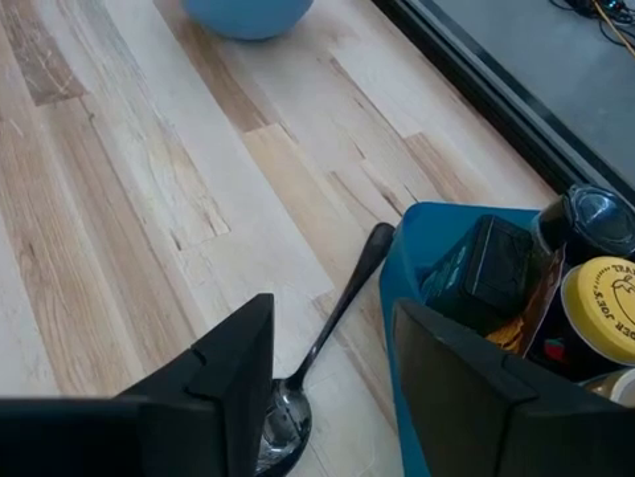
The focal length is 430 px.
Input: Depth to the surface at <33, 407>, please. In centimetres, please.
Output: 3.3 centimetres
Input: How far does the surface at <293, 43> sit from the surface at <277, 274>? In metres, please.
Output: 0.249 metres
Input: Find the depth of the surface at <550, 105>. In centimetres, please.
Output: 196.2 centimetres
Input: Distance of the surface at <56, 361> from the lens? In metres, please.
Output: 0.236 metres
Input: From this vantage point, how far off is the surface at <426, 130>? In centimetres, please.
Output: 39.5 centimetres
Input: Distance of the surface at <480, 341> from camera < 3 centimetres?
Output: no
